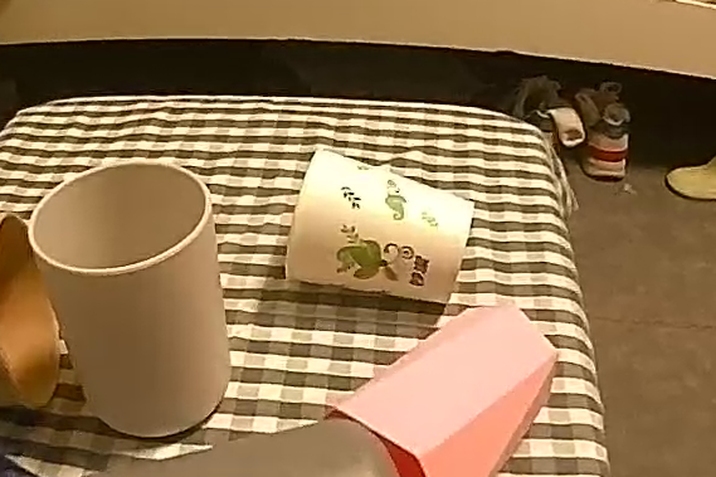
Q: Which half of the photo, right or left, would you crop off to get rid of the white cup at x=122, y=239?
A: Left.
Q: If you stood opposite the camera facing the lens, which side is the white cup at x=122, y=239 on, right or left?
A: Right.
